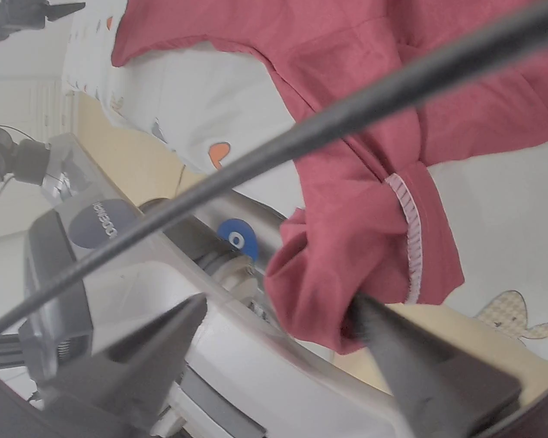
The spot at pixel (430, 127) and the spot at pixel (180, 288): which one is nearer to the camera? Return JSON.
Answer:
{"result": "spot at pixel (430, 127)"}
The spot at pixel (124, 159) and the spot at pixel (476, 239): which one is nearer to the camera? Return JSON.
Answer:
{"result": "spot at pixel (476, 239)"}
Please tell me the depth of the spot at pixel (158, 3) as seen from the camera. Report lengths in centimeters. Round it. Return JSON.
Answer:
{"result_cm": 19}
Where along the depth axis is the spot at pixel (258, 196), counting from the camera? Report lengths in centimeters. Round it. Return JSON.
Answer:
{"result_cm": 21}
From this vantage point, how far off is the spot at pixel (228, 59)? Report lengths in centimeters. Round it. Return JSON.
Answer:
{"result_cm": 17}
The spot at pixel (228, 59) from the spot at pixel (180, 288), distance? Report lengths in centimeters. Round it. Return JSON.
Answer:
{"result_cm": 20}
